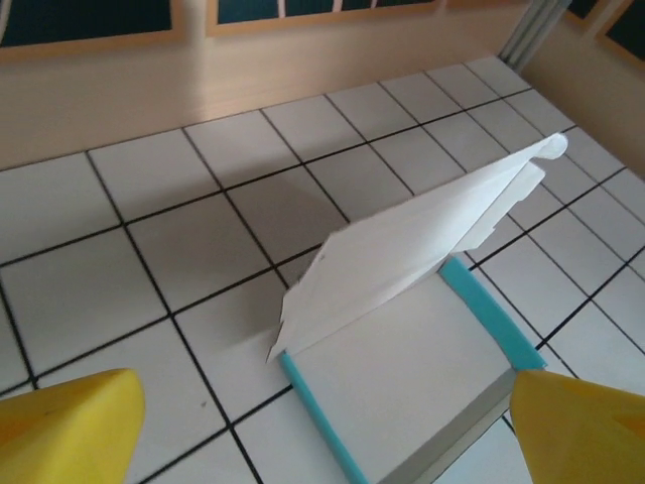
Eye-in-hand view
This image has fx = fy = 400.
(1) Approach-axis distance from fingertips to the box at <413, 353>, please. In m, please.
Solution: ~0.209m
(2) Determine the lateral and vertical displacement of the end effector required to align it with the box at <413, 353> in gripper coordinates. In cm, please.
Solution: right 8.1cm, down 17.5cm
